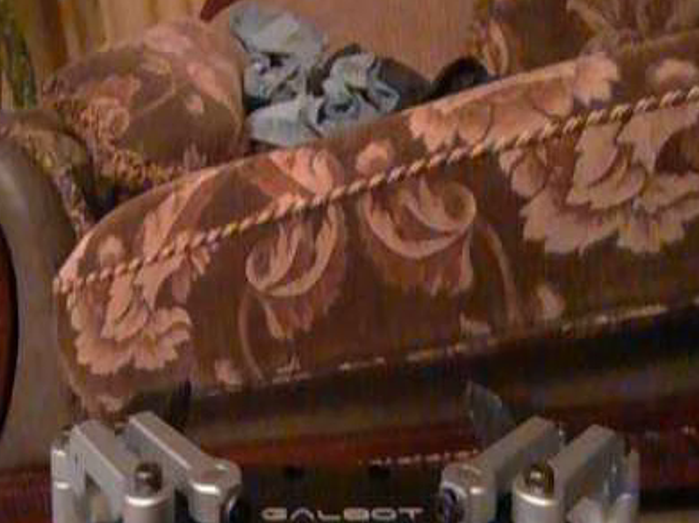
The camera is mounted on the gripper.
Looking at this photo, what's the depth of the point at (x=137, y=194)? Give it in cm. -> 89.5 cm.
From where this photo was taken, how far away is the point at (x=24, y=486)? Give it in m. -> 0.955 m.
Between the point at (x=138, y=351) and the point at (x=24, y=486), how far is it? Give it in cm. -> 37.7 cm.
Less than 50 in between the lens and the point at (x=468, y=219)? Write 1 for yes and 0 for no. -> 1
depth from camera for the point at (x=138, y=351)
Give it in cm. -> 77.3 cm.
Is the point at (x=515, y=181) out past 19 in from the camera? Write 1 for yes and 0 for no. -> 1
